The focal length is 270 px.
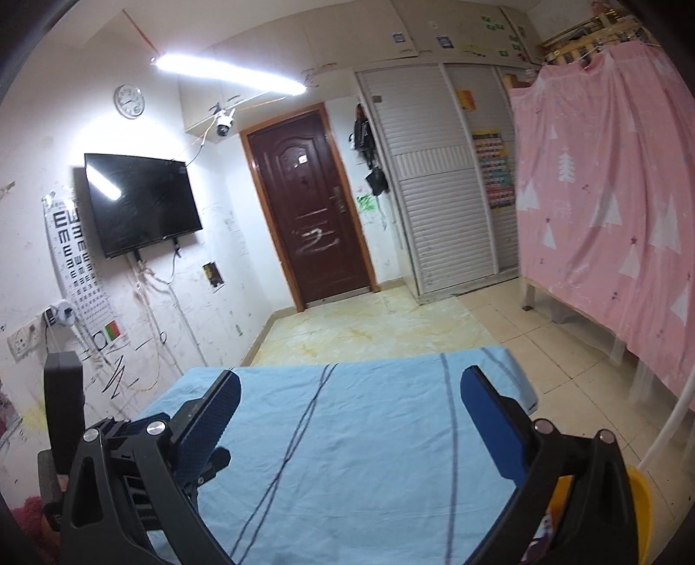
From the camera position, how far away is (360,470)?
207mm

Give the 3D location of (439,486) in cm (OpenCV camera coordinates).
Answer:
(7.4, 15.5, 16.8)

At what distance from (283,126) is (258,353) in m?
2.200

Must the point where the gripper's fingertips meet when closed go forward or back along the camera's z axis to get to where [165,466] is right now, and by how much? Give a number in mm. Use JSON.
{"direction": "back", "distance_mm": 82}

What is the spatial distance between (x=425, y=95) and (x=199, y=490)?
2.413 m

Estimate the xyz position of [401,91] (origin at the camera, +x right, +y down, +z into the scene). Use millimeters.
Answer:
(407, -1593, 1605)

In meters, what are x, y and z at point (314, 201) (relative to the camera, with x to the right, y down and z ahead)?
(-0.343, -0.940, 2.518)

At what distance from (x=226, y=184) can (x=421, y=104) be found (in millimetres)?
1973

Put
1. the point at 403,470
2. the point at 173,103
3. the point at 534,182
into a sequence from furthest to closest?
the point at 173,103 > the point at 534,182 > the point at 403,470

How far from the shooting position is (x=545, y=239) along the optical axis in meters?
1.213

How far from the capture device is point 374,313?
2.297m

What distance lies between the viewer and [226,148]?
2230mm

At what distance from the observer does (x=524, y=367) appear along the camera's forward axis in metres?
1.141

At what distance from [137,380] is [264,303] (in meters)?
1.840

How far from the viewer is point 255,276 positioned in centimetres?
262.9

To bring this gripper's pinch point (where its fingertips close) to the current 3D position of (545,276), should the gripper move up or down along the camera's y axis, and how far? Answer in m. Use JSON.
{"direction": "up", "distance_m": 0.157}

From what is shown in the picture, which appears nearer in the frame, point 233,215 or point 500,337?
point 500,337

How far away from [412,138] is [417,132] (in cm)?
6.9

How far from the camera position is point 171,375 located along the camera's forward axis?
1145 mm

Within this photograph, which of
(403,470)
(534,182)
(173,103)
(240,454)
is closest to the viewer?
(403,470)

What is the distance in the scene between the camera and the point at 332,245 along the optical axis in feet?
8.728

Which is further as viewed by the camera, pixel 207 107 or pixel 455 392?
pixel 207 107

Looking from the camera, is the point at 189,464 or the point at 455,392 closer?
the point at 189,464

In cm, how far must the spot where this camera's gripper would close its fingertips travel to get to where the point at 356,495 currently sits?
14.3

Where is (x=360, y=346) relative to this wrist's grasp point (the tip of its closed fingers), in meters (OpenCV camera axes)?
(0.079, 0.318, 1.743)

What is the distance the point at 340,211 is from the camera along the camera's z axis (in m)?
2.548

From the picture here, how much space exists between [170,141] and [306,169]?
1.346 meters
